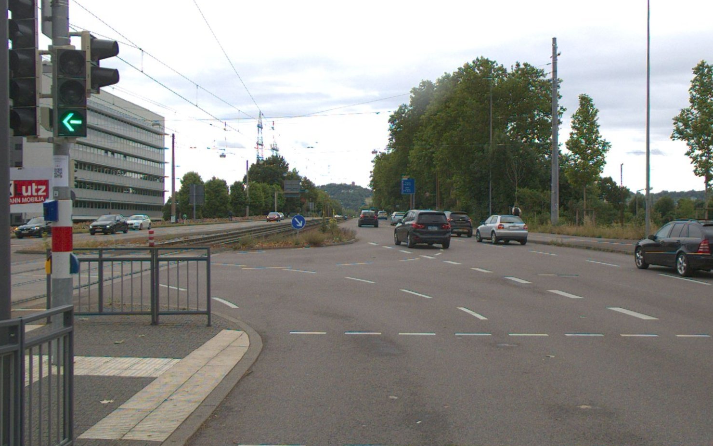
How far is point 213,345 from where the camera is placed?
365 inches

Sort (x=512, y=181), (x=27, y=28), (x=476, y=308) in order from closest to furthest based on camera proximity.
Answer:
(x=27, y=28), (x=476, y=308), (x=512, y=181)

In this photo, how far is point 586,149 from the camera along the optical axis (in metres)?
47.0

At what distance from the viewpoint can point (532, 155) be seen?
202 feet

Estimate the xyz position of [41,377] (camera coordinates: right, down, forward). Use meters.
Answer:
(-1.82, 0.85, 4.59)

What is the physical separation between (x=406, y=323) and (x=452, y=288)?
5108 millimetres

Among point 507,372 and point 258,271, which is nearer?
point 507,372

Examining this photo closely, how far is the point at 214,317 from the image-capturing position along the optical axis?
35.9 feet

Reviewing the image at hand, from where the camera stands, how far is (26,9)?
7.52m

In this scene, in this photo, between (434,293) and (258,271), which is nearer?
(434,293)

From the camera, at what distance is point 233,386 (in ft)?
23.1

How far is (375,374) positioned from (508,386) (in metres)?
1.39

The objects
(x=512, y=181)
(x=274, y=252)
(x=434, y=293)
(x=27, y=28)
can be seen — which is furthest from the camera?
(x=512, y=181)

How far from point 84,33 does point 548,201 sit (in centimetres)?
5176

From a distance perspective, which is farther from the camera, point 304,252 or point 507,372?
point 304,252

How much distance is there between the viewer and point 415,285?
1709cm

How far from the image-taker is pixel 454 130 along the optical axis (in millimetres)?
73181

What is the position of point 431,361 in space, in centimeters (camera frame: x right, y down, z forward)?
(80, 142, 833)

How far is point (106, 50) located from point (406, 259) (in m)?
18.5

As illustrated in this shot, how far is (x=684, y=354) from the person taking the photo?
28.7ft

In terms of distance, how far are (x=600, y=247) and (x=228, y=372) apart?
29.0 meters

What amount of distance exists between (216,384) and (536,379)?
9.91 feet

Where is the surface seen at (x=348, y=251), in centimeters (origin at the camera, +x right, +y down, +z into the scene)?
(-30, 105, 3039)
